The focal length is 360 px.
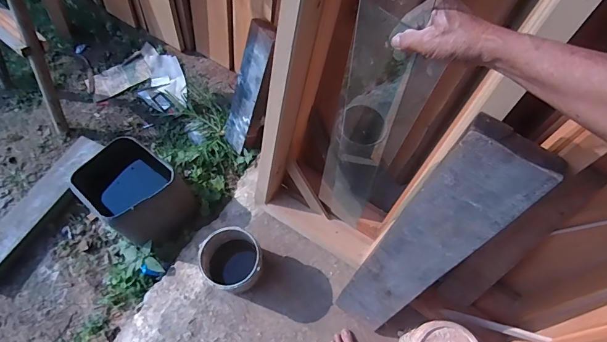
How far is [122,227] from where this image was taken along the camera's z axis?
1.178 meters

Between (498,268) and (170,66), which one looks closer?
(498,268)

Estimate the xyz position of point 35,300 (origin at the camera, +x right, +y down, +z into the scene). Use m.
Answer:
(-0.983, 0.476, 1.331)

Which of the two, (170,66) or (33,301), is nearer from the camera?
(33,301)

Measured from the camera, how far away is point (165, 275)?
1298 millimetres

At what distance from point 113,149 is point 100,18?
937 millimetres

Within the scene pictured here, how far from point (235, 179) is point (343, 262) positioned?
57.4 cm

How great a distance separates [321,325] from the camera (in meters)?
1.208

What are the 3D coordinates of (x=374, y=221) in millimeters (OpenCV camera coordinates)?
(249, 176, 1269)

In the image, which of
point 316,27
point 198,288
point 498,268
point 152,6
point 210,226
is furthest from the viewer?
point 152,6

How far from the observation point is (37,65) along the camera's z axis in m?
1.314

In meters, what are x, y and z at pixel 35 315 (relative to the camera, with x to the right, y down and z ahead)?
(-0.966, 0.521, 1.307)

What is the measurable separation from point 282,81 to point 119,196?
0.769 m

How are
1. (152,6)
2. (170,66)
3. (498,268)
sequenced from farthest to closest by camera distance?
1. (170,66)
2. (152,6)
3. (498,268)

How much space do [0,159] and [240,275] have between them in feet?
3.869

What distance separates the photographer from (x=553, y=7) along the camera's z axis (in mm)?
516

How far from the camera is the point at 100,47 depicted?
70.46 inches

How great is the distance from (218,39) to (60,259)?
107.5cm

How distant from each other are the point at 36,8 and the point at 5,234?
3.901 ft

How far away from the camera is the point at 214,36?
1553mm

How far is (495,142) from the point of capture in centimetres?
56.2

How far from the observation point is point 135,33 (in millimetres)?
1740
